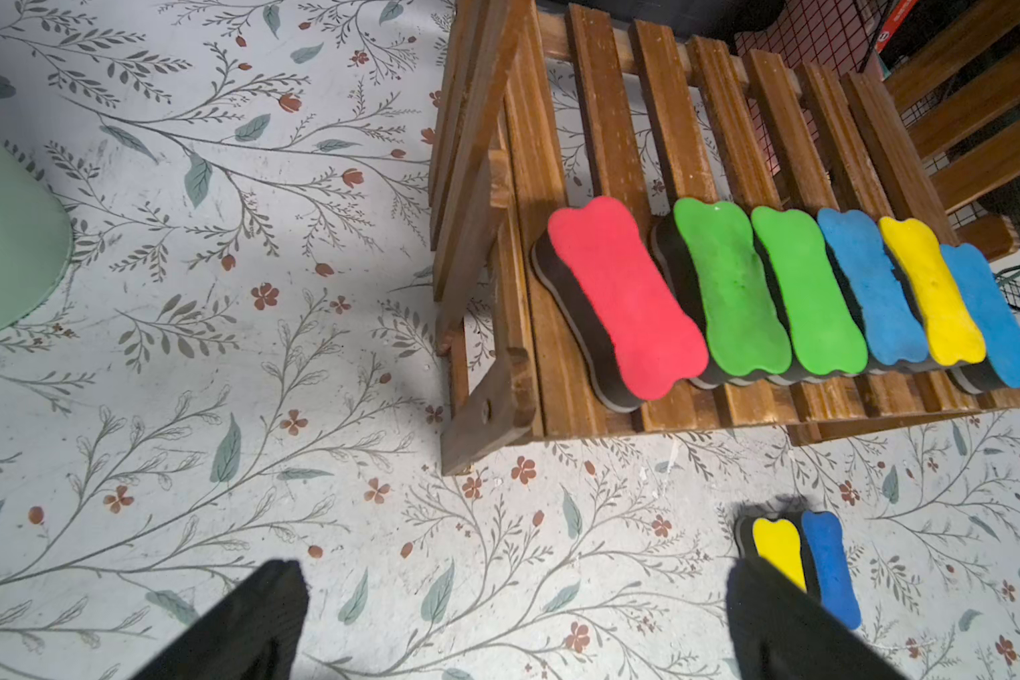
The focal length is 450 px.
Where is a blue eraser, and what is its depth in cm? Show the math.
Location: (895, 332)
Opposite edges: (845, 212), (905, 360)
Size in the image = √((905 - 845)² + (360 - 212)²) = 160 px
True size ≈ 6.7 cm
Depth = focal length · true size / size in the image = 450 · 6.7 / 160 = 18.8 cm
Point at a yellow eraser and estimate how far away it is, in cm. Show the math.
Location: (958, 344)
Opposite edges: (905, 220), (963, 360)
Size in the image = √((963 - 905)² + (360 - 220)²) = 152 px
True size ≈ 6.7 cm
Depth = focal length · true size / size in the image = 450 · 6.7 / 152 = 19.8 cm
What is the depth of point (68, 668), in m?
0.205
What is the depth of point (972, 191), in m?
0.248
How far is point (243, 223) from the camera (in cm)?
29.9
